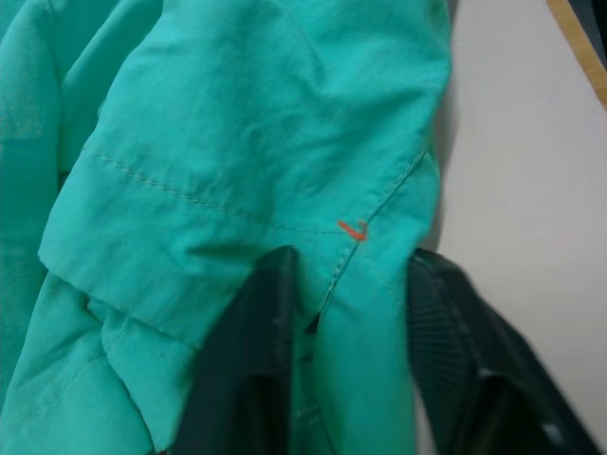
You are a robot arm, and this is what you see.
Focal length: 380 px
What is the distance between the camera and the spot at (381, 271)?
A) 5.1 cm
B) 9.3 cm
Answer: B
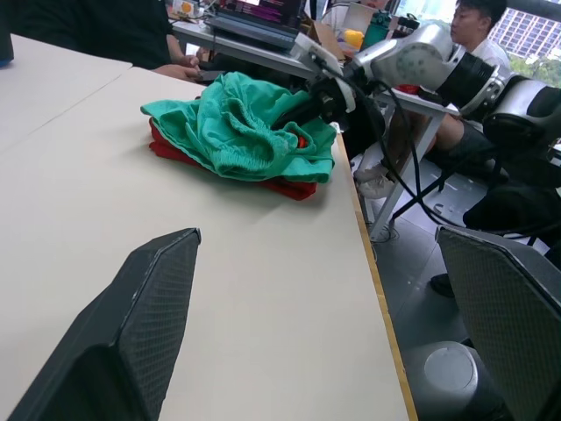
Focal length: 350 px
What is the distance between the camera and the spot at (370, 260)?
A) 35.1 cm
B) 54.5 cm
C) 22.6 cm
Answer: A
